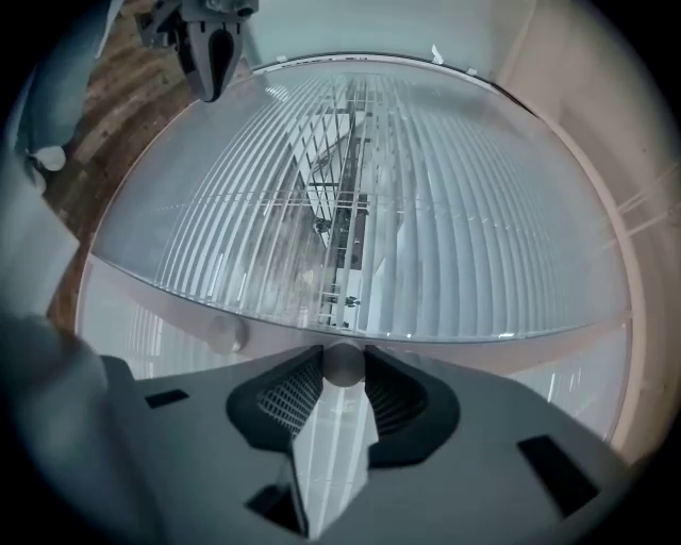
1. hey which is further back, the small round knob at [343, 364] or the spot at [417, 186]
spot at [417, 186]
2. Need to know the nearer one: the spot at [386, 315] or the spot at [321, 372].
spot at [321, 372]
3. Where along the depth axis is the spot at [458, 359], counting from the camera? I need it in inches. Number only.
4.4
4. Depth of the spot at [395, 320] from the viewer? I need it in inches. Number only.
5.8
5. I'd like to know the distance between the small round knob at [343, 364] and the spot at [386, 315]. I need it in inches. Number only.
2.5
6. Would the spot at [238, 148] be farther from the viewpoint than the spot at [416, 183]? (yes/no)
yes
